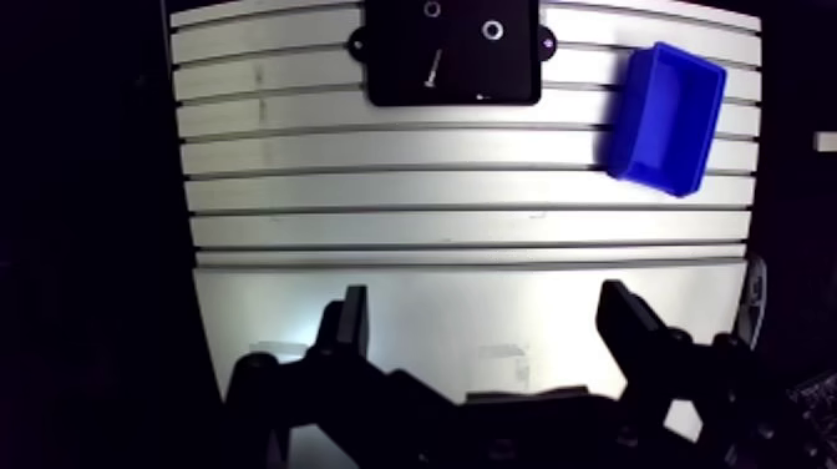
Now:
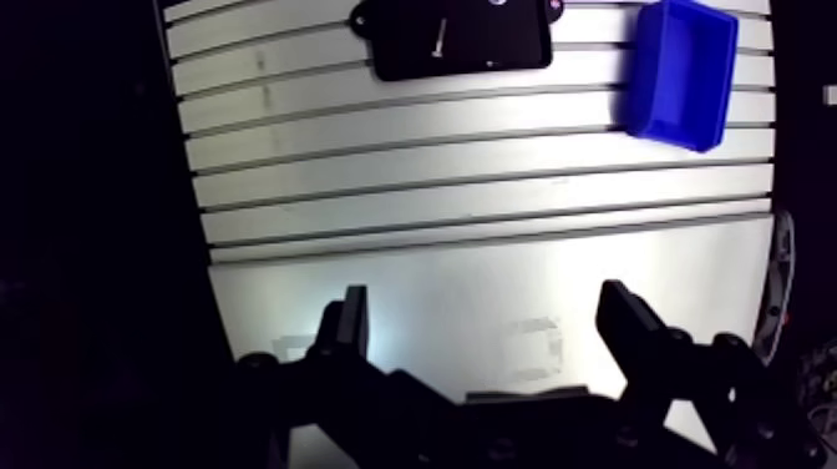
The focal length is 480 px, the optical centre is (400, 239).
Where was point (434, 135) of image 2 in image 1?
[422, 161]
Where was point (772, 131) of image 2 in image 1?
[753, 180]
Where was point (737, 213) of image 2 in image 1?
[712, 257]
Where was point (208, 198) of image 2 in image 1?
[198, 203]
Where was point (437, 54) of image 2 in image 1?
[430, 84]
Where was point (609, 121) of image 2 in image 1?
[591, 161]
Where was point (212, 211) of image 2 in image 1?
[201, 215]
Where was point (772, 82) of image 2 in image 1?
[757, 132]
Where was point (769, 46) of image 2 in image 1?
[756, 97]
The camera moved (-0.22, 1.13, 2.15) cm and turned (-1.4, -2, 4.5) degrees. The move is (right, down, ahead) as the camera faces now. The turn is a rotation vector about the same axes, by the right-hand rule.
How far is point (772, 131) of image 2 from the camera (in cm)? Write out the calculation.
Same point in image 1: (753, 180)
Lens distortion: too large to triangulate
Estimated depth ≈ 50.0 cm
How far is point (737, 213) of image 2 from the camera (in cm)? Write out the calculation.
Same point in image 1: (712, 257)
Lens distortion: too large to triangulate
Estimated depth ≈ 54.4 cm
